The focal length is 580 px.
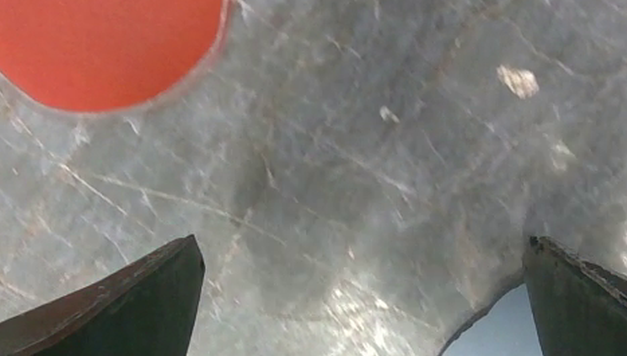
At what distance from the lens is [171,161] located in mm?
174

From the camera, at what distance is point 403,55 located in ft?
0.489

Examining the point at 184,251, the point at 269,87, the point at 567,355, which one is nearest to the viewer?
the point at 567,355

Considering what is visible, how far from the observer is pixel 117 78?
17.3 centimetres

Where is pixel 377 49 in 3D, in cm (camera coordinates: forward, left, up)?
(15.1, -1.7, 3.4)

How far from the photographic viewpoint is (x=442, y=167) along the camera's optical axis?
15.1cm

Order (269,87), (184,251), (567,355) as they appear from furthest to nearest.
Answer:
1. (269,87)
2. (184,251)
3. (567,355)

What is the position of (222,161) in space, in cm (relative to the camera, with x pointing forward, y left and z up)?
(16.9, 2.6, 0.5)

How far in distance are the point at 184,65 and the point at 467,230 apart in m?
0.091

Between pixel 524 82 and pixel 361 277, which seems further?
pixel 361 277

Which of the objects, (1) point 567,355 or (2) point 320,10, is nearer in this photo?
(1) point 567,355

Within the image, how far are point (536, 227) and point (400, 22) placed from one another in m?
0.064

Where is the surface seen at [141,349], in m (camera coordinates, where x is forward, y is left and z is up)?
(0.113, 0.032, -0.033)

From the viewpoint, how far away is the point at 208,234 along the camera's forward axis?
0.573 ft

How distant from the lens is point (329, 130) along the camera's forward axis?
0.158 m

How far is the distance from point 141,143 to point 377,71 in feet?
0.241

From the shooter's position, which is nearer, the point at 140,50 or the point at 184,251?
the point at 184,251

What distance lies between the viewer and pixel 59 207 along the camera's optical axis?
0.618ft

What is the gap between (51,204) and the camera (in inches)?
7.44

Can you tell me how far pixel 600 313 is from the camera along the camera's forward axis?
98 mm

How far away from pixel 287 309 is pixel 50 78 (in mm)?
98

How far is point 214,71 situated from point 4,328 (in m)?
0.092

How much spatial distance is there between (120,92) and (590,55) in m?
0.129
